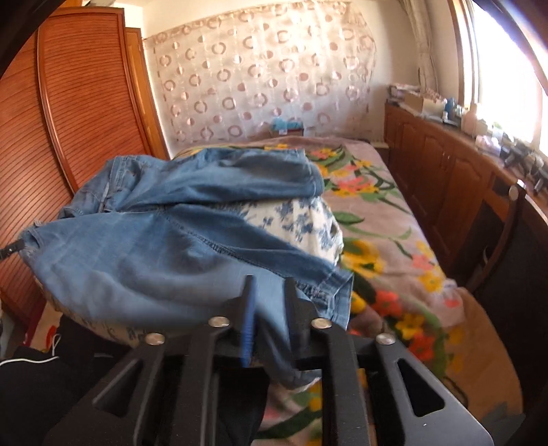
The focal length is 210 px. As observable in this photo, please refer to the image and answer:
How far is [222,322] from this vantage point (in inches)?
2.97

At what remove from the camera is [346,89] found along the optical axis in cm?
160.0

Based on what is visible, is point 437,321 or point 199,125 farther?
point 199,125

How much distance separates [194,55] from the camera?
151.9 cm

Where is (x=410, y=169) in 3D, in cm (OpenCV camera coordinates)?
(116.9, -47.6, 140.7)

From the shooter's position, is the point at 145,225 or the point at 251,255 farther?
the point at 145,225

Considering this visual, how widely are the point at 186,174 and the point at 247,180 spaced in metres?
0.149

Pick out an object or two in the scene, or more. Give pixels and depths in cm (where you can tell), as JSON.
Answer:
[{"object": "dark chair", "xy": [507, 241]}, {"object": "flowered blanket", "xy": [393, 241], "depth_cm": 58.1}, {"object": "pillow", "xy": [301, 219], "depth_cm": 30.9}]

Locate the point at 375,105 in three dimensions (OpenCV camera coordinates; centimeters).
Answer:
(107.4, -122.3, 165.5)

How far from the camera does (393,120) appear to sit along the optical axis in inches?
60.59

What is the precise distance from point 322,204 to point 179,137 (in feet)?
7.748

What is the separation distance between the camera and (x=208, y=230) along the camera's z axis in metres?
0.297

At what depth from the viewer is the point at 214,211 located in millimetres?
312

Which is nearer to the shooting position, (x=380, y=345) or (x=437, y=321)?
(x=380, y=345)

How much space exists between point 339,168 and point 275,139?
1.962 feet

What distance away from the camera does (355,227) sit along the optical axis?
2.173 ft

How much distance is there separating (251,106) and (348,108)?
965mm

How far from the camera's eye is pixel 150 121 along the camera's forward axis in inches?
74.28
